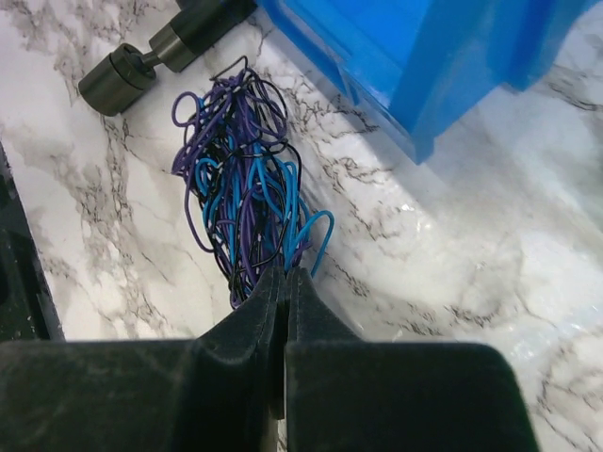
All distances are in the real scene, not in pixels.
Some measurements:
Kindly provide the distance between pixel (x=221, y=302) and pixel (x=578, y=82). 7.7 inches
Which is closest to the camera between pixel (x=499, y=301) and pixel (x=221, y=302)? pixel (x=499, y=301)
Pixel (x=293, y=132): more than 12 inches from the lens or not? nope
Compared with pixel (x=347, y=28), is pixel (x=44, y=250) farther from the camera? yep
